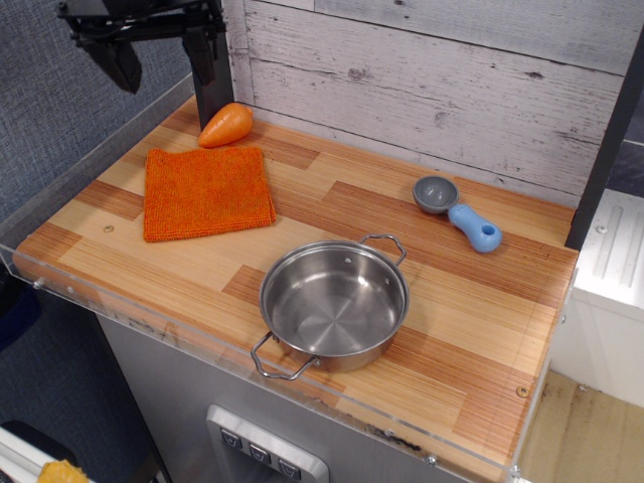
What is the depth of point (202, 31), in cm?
37.6
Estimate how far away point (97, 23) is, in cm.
38.5
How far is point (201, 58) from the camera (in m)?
0.391
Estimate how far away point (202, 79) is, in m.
0.411
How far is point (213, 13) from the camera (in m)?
0.373
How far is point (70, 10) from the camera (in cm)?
37.4
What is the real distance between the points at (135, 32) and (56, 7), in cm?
4.8
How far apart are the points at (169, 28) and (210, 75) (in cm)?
4.0
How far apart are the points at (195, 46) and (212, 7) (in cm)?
2.6
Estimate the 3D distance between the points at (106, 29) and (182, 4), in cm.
6.1
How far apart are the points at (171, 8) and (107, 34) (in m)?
0.054
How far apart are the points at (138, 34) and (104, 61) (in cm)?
3.0
